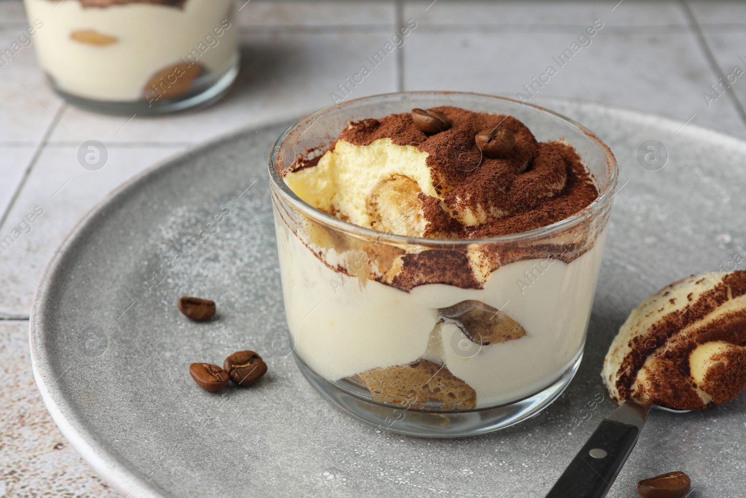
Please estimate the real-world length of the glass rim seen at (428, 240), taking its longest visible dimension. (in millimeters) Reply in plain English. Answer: A ruler laid along the glass rim seen at (428, 240) would read about 90 millimeters.
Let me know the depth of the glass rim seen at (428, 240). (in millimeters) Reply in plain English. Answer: The camera sees the glass rim seen at (428, 240) at a depth of 272 millimeters.
